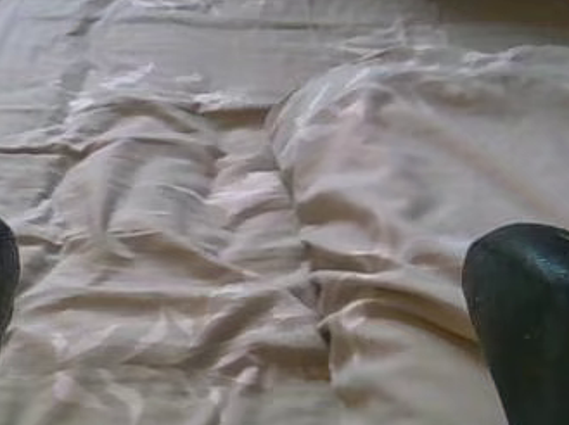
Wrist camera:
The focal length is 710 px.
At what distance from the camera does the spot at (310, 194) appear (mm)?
524 mm, roughly.
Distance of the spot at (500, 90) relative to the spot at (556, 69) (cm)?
Around 5.2 cm.
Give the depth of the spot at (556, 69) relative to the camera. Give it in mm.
Roughly 568 mm from the viewpoint.
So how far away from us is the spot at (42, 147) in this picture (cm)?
Its depth is about 63.3 cm.
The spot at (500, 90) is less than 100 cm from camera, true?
Yes
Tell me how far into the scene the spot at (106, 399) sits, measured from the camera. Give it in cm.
43.3 cm.
